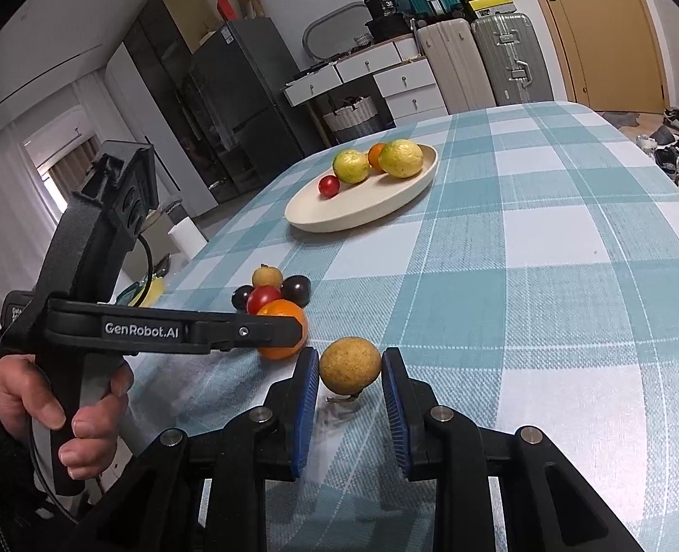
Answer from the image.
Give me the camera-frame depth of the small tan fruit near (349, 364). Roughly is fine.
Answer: 11 cm
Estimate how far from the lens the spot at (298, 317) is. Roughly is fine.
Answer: 19 cm
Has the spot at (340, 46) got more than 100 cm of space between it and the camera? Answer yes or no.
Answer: Yes
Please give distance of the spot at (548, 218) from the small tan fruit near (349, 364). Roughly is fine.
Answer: 19 cm
